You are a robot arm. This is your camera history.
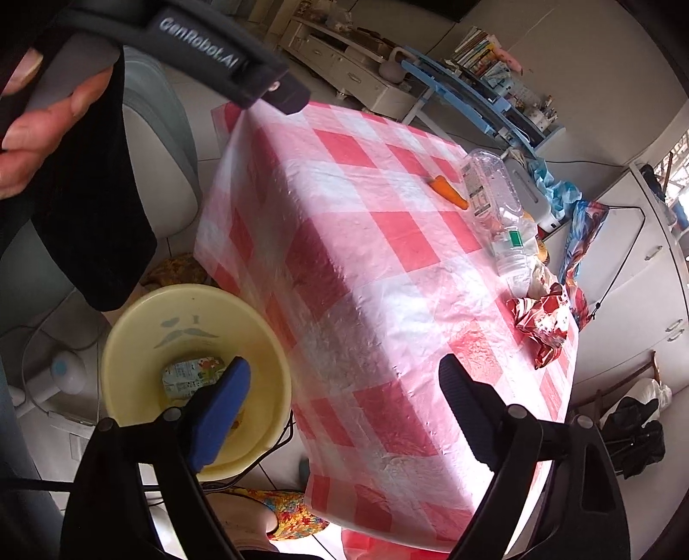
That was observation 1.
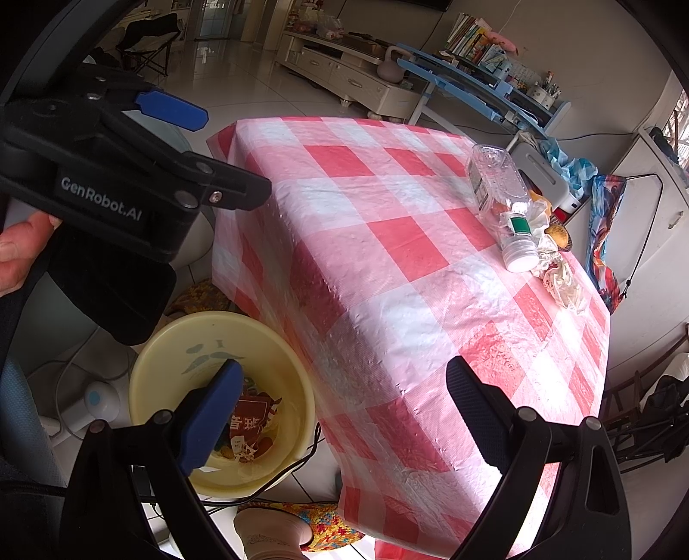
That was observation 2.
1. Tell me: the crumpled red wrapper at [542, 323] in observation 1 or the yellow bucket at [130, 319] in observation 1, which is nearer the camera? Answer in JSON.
{"answer": "yellow bucket"}
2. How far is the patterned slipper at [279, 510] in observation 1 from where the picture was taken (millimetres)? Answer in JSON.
{"answer_mm": 302}
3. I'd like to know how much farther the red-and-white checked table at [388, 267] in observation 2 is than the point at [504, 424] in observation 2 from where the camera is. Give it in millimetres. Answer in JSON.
{"answer_mm": 113}
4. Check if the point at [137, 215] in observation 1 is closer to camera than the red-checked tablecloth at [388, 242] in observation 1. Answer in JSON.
{"answer": false}
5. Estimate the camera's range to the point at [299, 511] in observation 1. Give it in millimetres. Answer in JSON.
{"answer_mm": 331}
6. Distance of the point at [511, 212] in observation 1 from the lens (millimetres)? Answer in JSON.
{"answer_mm": 249}
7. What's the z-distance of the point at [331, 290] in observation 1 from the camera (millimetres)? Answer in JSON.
{"answer_mm": 163}
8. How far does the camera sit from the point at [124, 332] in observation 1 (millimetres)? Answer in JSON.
{"answer_mm": 211}
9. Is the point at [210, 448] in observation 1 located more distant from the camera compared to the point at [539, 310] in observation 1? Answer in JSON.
{"answer": false}
